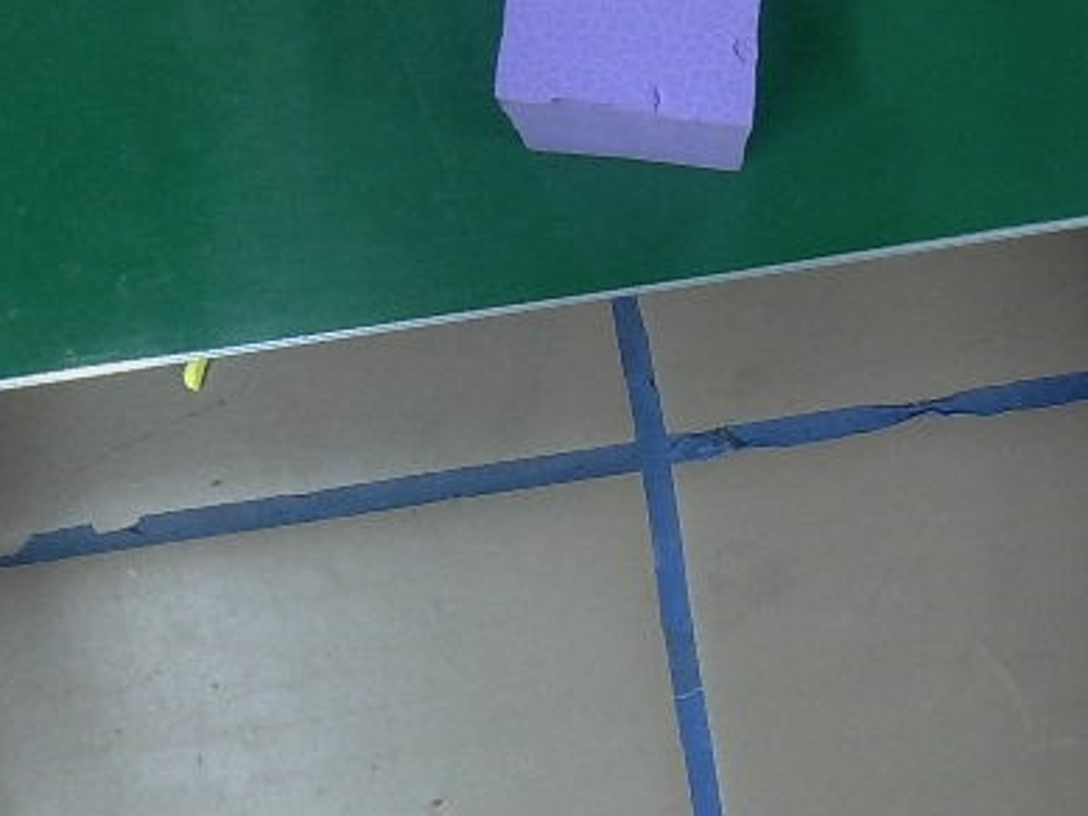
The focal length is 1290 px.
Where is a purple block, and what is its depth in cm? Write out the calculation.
Pixel: (636, 32)
Edge pixels: (503, 15), (759, 37)
Apparent size = √((759 − 503)² + (37 − 15)²) = 257 px
Physical size ≈ 6.2 cm
Depth = focal length × physical size / apparent size = 1290 × 6.2 / 257 = 31.1 cm
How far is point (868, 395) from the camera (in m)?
0.441
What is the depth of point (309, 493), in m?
0.439
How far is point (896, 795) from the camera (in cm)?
46.2
